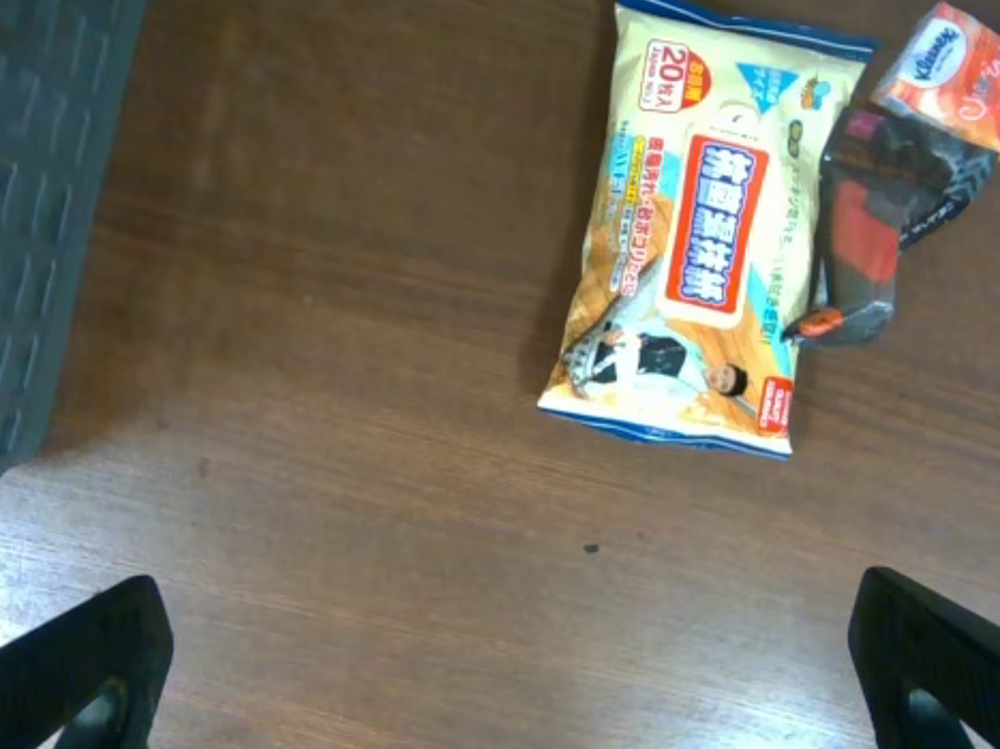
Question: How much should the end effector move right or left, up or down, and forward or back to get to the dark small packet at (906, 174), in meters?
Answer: 0.204 metres right, 0.003 metres up and 0.298 metres forward.

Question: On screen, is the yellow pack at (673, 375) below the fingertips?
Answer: No.

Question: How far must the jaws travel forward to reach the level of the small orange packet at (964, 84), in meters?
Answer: 0.315 metres.

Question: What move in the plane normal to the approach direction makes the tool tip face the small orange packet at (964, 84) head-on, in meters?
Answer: 0.233 metres right and 0.046 metres up.

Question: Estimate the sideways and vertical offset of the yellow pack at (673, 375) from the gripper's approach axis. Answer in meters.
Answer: 0.079 metres right and 0.086 metres down.

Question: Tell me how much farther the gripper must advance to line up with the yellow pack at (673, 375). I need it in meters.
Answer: 0.242 metres.

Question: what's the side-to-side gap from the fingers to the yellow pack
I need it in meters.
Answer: 0.079 metres right.

